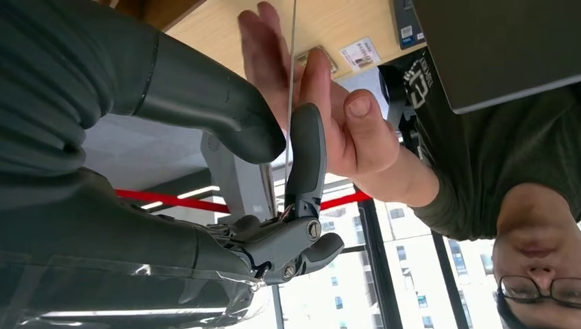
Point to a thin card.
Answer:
[292, 41]

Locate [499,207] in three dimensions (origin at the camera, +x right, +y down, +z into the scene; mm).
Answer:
(423, 78, 588)

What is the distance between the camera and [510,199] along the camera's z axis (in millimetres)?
564

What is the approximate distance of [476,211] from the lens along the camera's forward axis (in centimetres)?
61.8

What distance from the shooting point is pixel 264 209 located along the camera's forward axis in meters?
1.366

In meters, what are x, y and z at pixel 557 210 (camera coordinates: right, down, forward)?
(0.467, 0.074, 0.510)

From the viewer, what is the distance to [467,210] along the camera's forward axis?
618 millimetres

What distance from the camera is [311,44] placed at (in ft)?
1.492

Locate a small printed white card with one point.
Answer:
[360, 54]

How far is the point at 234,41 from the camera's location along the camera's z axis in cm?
45.0

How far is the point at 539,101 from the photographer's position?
1.782ft

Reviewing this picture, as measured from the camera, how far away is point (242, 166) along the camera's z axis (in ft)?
4.386
